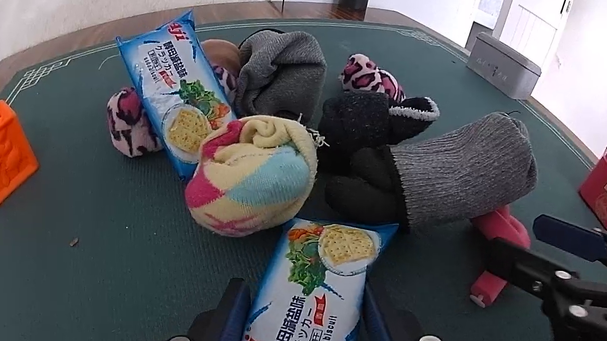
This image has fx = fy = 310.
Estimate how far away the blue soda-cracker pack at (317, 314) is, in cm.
11.6
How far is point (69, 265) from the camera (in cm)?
12.9
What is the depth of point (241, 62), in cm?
22.0
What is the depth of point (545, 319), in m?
0.141
